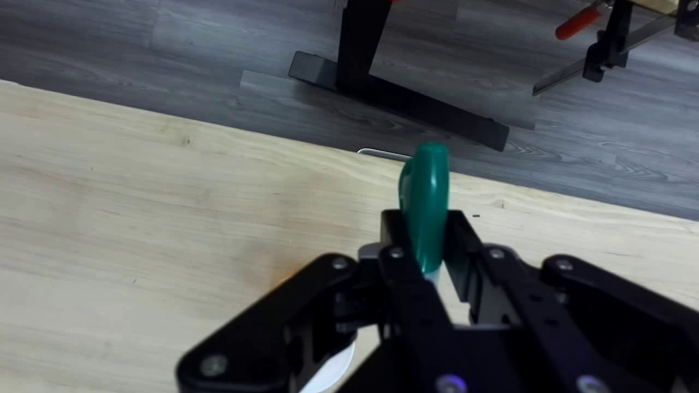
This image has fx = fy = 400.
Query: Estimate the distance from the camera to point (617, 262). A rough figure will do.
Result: The camera is 369 millimetres from point (617, 262).
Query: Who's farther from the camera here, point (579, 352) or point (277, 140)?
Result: Point (277, 140) is the more distant one.
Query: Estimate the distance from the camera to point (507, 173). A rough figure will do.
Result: 1295 millimetres.
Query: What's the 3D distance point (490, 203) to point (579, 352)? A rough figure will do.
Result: Estimated: 298 millimetres.
